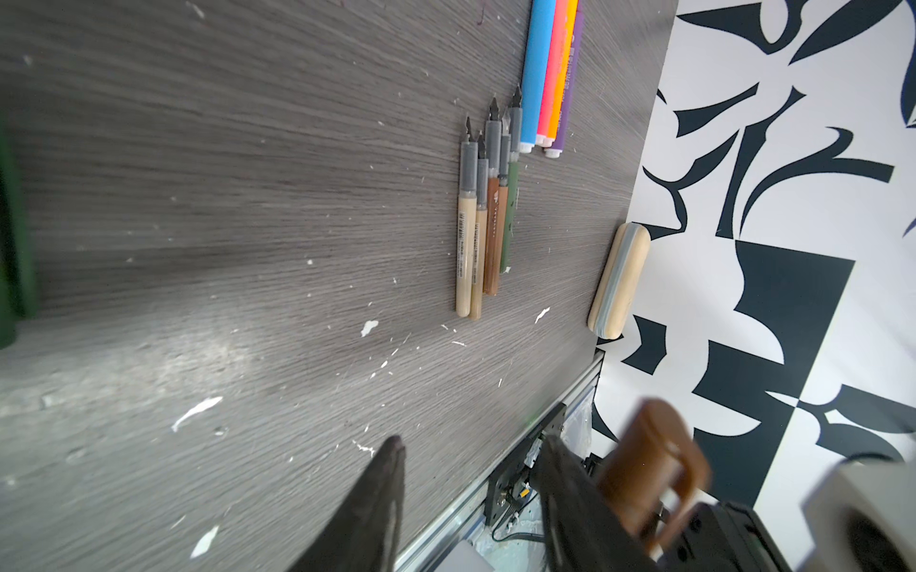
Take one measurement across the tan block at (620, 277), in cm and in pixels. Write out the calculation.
True span ≈ 17.8 cm
Edges: (600, 337), (639, 223)
Span in the image = √((639 − 600)² + (337 − 223)²) = 120 px
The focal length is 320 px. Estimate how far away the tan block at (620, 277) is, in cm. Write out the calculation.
Depth = focal length × true span / span in the image = 320 × 17.8 / 120 = 47.5 cm
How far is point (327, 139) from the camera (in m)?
0.135
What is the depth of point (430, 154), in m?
0.181
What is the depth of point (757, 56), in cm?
48.5
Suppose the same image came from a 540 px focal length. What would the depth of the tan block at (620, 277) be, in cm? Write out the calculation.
Depth = focal length × true span / span in the image = 540 × 17.8 / 120 = 80.1 cm
